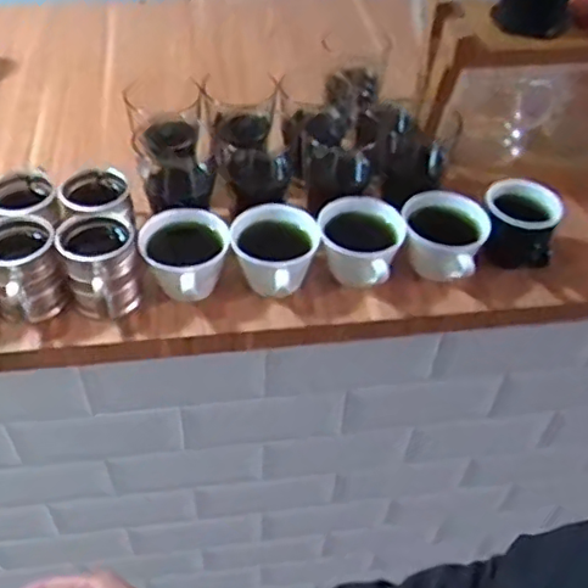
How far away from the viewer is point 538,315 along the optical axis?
76.8 cm

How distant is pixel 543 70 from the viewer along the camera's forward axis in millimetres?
805

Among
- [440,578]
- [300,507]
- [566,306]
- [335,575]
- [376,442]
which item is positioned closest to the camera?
[440,578]

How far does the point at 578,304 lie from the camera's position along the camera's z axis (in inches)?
30.02

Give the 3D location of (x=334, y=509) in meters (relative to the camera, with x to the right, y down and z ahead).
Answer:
(0.062, 0.336, 1.067)

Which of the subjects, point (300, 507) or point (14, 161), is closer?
point (14, 161)

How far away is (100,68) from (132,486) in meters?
0.650

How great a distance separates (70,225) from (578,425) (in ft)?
2.402

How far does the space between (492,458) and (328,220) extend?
1.590 ft

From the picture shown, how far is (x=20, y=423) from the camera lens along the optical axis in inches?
30.24

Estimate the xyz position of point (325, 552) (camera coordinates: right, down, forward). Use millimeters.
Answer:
(55, 455, 1203)

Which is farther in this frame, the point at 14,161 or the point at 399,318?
the point at 14,161

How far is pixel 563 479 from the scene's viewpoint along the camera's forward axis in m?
1.052

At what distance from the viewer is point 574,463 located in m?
1.028

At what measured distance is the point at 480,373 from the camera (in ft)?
2.800

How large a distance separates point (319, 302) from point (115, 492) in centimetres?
40.3

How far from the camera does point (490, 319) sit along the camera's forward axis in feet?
2.496

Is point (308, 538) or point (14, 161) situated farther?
point (308, 538)

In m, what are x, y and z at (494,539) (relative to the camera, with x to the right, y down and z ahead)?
(0.328, 0.402, 1.126)

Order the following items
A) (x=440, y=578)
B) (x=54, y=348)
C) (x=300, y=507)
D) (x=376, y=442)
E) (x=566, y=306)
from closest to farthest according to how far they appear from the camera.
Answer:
(x=440, y=578), (x=54, y=348), (x=566, y=306), (x=376, y=442), (x=300, y=507)

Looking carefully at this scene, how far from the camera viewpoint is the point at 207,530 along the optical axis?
105.3 cm

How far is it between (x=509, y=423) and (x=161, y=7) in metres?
0.885

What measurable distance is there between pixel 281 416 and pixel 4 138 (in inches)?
20.23
